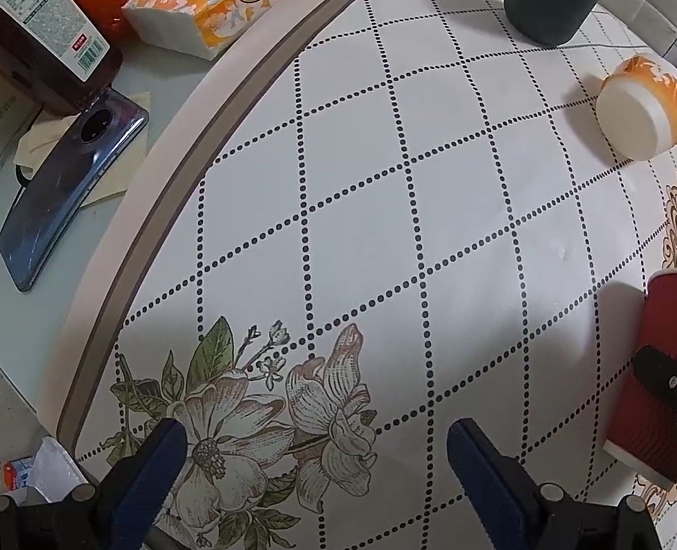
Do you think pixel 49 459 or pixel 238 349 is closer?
pixel 238 349

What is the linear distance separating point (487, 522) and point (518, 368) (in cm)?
10.1

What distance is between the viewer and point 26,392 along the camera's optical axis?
0.155 meters

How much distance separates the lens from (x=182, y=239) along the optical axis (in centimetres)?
17.1

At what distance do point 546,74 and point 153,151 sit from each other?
11.25 inches

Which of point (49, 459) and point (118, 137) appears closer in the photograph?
point (118, 137)

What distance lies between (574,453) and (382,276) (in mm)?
156

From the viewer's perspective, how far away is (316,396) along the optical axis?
0.502ft

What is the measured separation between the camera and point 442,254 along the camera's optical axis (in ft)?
0.547

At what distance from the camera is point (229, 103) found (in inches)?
7.36

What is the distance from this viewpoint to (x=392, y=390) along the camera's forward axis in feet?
0.506

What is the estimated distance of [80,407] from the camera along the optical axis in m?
0.152

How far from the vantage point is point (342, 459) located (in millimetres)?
147

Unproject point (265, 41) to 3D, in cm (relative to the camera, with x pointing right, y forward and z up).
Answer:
(-4.6, 19.5, 16.6)

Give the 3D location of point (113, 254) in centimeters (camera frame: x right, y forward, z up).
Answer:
(-13.1, 17.0, 1.6)

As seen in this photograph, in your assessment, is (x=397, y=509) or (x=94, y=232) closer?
(x=397, y=509)

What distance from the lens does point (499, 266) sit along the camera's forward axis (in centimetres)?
16.5

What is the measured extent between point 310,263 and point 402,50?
6.46 inches

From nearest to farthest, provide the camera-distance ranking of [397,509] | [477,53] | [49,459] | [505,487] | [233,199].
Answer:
[505,487] < [397,509] < [233,199] < [477,53] < [49,459]

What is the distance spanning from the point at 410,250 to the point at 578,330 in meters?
0.110

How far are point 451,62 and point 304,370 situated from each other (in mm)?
219

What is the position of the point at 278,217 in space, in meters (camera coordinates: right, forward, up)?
(-0.030, 0.172, 0.030)

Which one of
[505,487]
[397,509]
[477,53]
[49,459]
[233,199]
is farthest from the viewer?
[49,459]
